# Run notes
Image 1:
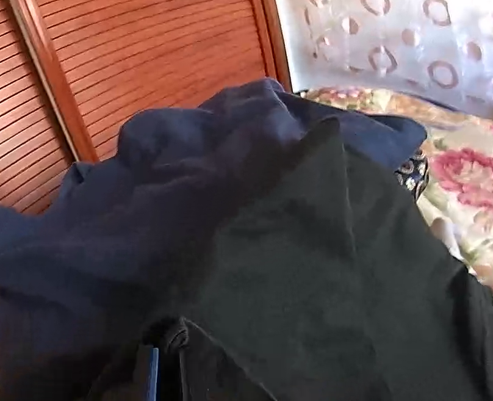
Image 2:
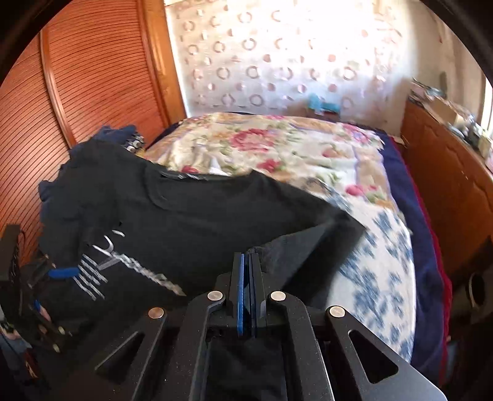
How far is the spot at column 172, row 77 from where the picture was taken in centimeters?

155.8

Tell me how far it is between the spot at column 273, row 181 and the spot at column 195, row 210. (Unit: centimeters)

11.0

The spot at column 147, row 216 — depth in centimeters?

24.3

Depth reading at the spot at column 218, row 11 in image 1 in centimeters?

93.3

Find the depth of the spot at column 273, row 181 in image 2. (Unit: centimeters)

25.7

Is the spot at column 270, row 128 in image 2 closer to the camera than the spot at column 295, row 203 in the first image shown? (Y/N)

N.

